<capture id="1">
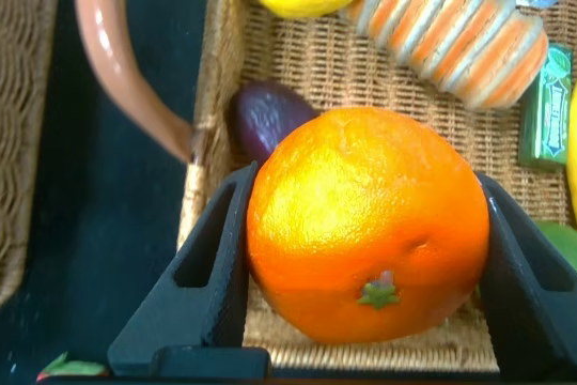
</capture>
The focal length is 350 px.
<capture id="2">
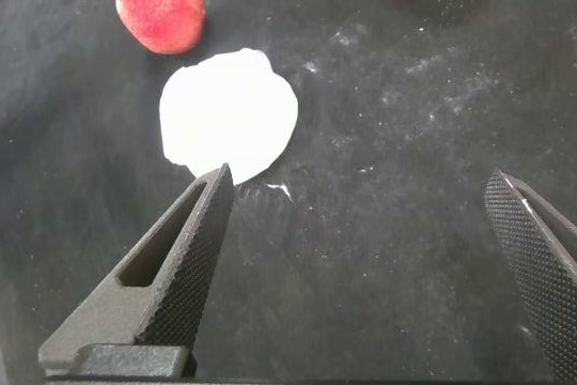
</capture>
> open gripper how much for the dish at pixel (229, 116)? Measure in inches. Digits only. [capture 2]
4.2
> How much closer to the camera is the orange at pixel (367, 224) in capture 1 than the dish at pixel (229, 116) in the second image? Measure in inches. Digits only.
6.6
